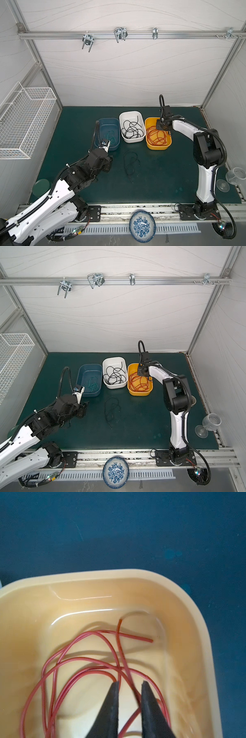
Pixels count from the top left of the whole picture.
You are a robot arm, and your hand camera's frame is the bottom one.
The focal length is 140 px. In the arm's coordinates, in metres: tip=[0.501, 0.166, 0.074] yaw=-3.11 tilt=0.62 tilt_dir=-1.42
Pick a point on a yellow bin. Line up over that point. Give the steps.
Yellow bin: pixel (96, 576)
Spot straight below the gripper: (132, 670)
Error right in the picture: about -0.018 m
Error up in the picture: about 0.070 m
Picture right, in the arm's axes = (cos(yaw), sin(yaw)) = (cos(-3.11), sin(-3.11)) = (-1.000, -0.032)
Picture up, in the arm's axes = (-sin(yaw), cos(yaw)) = (0.032, -1.000)
Move = error right * picture right + error up * picture up = -0.018 * (-1.000, -0.032) + 0.070 * (0.032, -1.000) = (0.020, -0.069) m
New position = tip + move = (0.501, 0.166) + (0.020, -0.069) = (0.521, 0.097) m
Length of the move = sqrt(0.020^2 + (-0.069)^2) = 0.072 m
Already lined up (within 0.02 m)? 0.072 >= 0.02, so no
